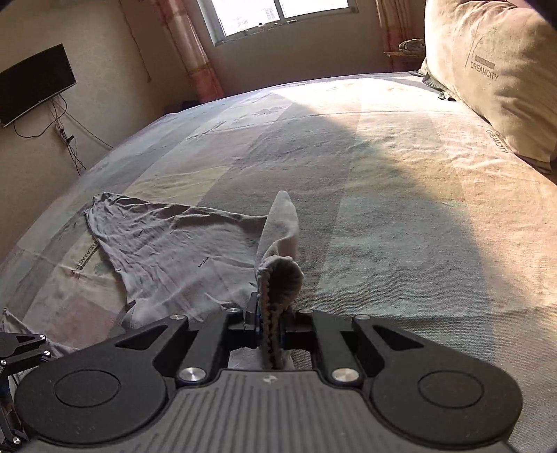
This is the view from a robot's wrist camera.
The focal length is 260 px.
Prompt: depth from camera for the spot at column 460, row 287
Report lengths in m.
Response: The depth is 0.192 metres.

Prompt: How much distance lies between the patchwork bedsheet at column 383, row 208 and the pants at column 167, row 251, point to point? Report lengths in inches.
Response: roughly 12.1 inches

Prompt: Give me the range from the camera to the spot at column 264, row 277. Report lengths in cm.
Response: 11.0 centimetres or so.

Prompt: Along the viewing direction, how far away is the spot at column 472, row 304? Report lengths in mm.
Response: Approximately 175 millimetres.

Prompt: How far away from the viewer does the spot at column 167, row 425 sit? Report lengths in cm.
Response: Approximately 4.0 centimetres.

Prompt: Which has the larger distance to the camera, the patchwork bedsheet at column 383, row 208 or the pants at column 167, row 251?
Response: I'd go with the pants.

